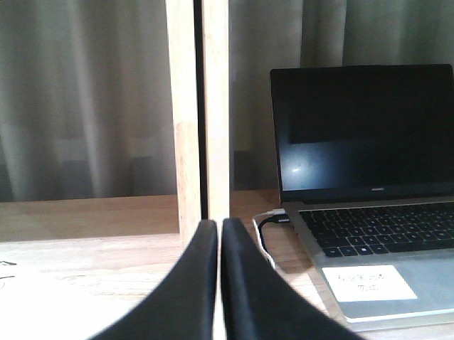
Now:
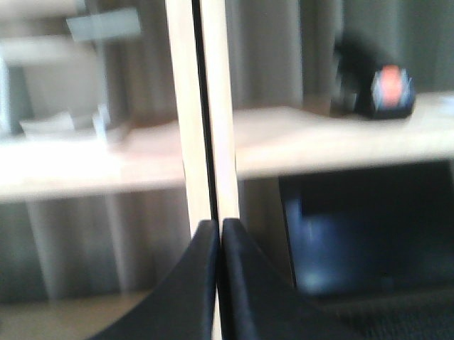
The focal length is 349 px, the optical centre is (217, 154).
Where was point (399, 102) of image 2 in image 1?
out of view
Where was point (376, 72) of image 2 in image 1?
out of view
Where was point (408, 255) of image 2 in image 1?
[402, 164]
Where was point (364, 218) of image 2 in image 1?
[359, 121]
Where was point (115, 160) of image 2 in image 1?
out of view
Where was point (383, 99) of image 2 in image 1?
out of view
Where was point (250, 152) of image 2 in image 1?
out of view
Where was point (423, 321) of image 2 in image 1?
[416, 222]
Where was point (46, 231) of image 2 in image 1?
[14, 132]
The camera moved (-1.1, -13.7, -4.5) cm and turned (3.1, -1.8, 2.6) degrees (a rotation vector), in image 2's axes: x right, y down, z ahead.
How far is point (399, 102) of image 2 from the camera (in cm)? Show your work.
Same point in image 1: out of view, so can't triangulate
Depth: about 33.2 cm
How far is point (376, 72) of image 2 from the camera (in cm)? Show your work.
Same point in image 1: out of view, so can't triangulate
Depth: about 34.5 cm
